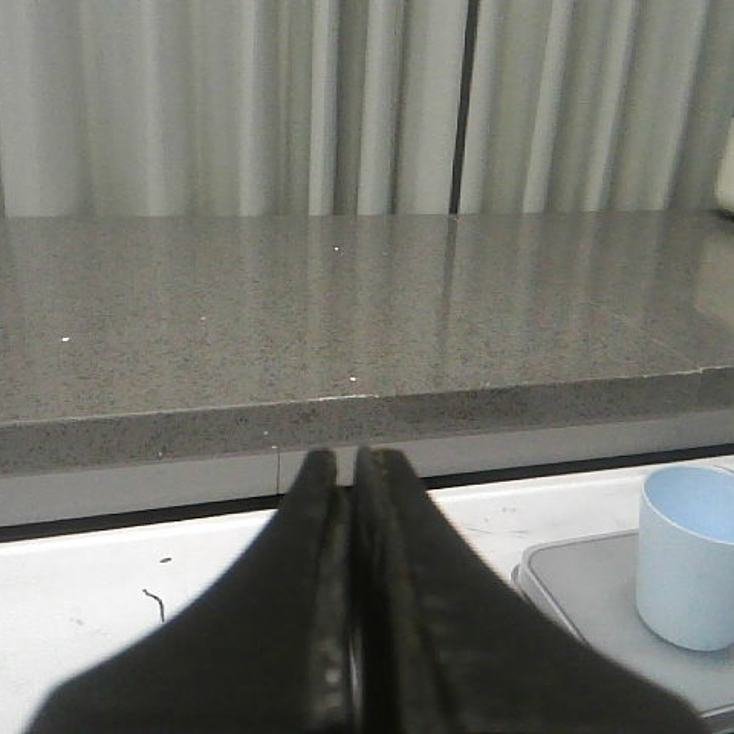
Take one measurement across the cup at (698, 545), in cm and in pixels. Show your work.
True size ≈ 10.2 cm
Opposite edges: (659, 635), (730, 474)
Apparent size = √((730 - 659)² + (635 - 474)²) = 176 px
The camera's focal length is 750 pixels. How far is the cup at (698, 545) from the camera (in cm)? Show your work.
Depth = focal length × true size / apparent size = 750 × 10.2 / 176 = 43.5 cm
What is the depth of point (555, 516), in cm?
60.8
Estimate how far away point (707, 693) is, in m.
0.401
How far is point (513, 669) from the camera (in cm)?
6.3
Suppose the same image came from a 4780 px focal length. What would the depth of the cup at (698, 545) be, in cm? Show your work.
Depth = focal length × true size / apparent size = 4780 × 10.2 / 176 = 277.0 cm
